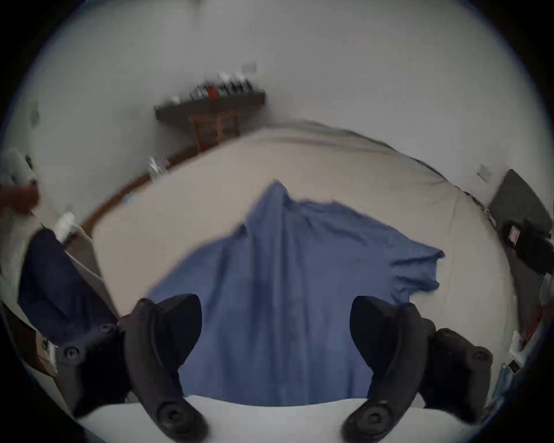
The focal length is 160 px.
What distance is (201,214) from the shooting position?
0.345 m

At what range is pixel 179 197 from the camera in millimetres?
376

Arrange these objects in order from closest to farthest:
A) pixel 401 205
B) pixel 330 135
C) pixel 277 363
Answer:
pixel 277 363 < pixel 401 205 < pixel 330 135

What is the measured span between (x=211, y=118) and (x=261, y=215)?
1.012 meters

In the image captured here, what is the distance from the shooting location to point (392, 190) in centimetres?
50.1

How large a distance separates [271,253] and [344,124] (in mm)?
1226

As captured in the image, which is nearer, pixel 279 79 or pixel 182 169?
pixel 182 169

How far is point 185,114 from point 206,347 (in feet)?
6.698

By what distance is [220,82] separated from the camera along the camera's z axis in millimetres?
860

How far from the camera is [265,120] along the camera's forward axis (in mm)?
1358

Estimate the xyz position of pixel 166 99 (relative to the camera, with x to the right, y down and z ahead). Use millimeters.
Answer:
(-1110, -1228, 1079)

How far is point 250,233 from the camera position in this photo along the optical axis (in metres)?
0.310

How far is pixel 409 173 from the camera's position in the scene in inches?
25.80

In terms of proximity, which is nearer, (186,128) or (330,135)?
(330,135)

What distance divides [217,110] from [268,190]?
86.7 cm

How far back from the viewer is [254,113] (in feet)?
4.434

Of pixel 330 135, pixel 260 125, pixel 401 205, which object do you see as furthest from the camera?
pixel 260 125

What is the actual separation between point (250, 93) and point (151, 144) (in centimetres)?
113.6

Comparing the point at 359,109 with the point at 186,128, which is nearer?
the point at 359,109

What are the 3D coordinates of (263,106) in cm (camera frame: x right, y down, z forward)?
(-13.1, -105.9, 126.5)

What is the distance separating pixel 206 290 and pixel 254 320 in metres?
0.086

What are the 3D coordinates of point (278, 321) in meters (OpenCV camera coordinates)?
(0.002, 0.142, 0.209)

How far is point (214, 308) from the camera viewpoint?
0.209 metres
